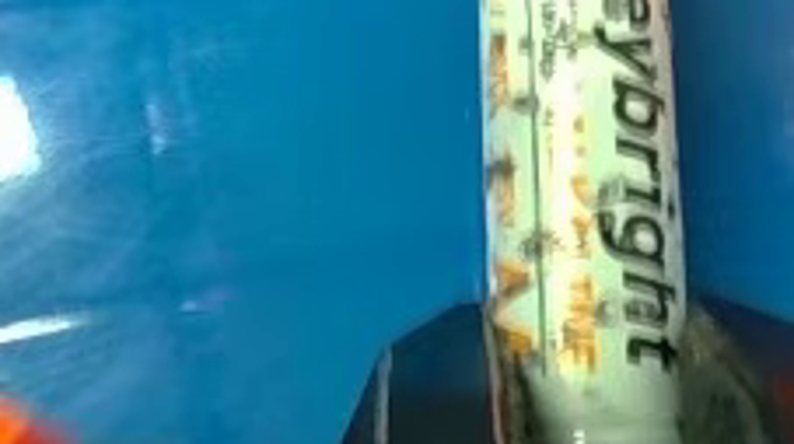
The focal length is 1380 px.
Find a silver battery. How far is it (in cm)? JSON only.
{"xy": [578, 141], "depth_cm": 9.9}
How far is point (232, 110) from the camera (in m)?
0.117
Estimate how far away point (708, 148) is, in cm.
11.3
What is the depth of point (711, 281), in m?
0.111
